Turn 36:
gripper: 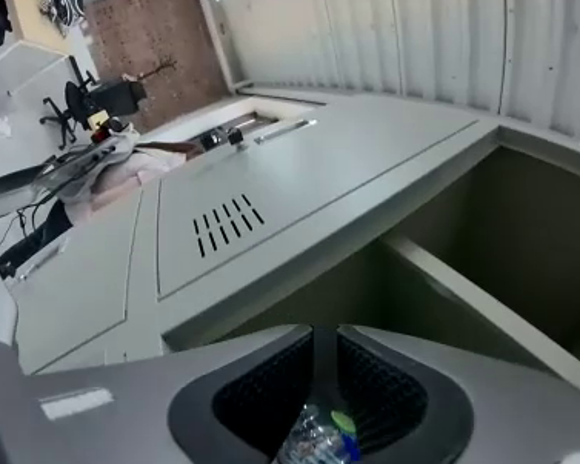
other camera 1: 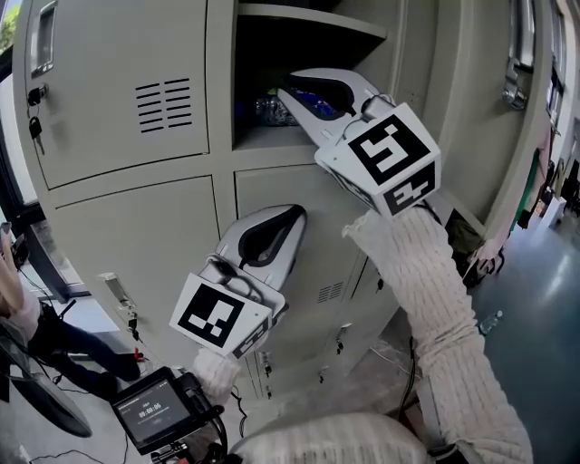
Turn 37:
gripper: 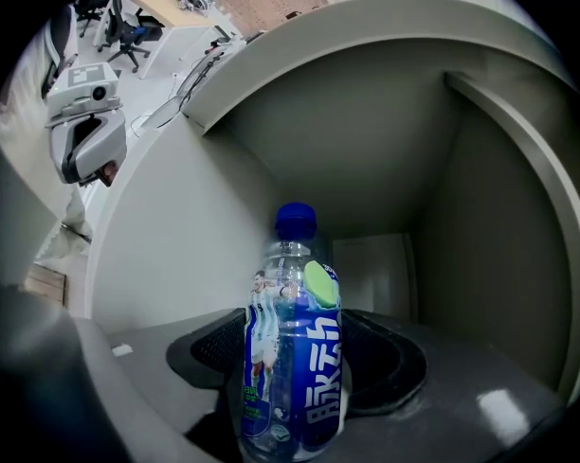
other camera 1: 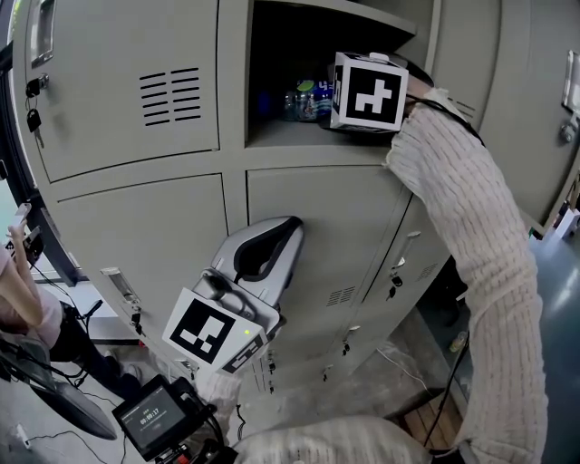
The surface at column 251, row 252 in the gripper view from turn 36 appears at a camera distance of 0.2 m.
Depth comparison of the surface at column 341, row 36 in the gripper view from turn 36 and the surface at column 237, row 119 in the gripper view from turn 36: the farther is the surface at column 237, row 119 in the gripper view from turn 36.
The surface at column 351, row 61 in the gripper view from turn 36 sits 1.6 m from the camera.
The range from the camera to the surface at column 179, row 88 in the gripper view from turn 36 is 3.6 m.
